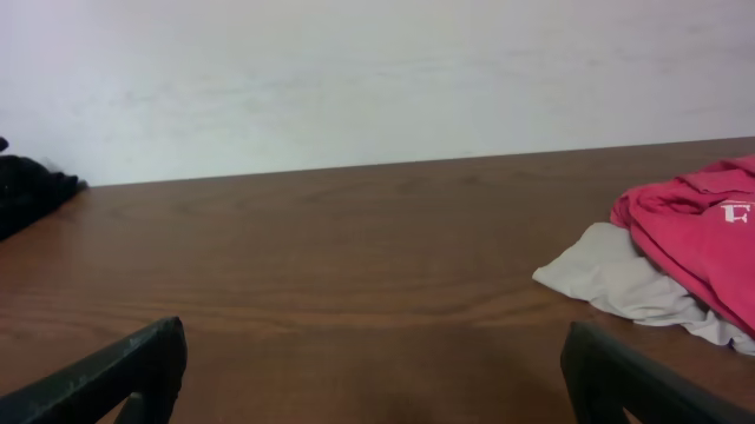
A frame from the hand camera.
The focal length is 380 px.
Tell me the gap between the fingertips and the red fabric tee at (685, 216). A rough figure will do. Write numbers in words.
Thirty-six centimetres.
